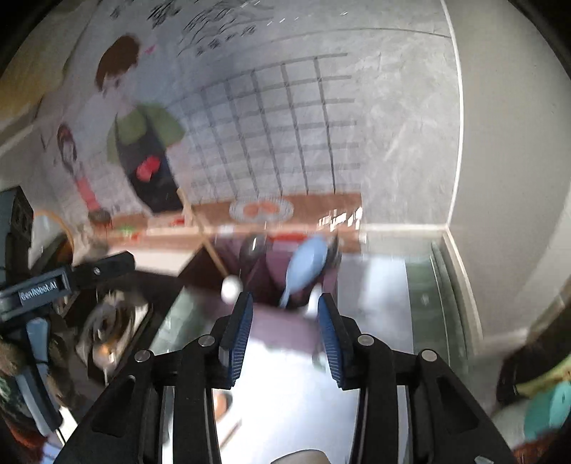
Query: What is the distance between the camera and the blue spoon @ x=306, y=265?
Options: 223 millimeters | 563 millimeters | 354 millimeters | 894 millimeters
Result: 223 millimeters
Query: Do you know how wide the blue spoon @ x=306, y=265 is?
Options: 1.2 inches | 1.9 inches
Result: 1.2 inches
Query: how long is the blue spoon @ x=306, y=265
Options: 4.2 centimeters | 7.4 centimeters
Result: 7.4 centimeters
